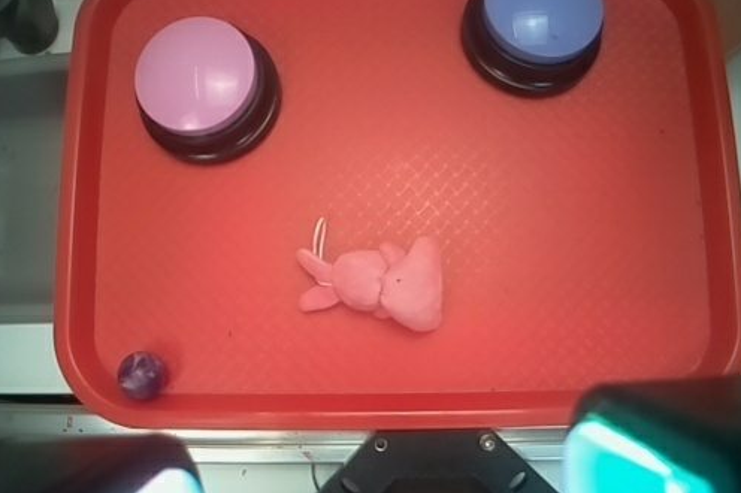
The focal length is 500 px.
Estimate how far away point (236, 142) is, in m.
0.284
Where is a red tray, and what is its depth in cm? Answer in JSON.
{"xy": [566, 296], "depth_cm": 29.1}
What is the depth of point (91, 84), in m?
0.289
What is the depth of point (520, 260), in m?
0.293
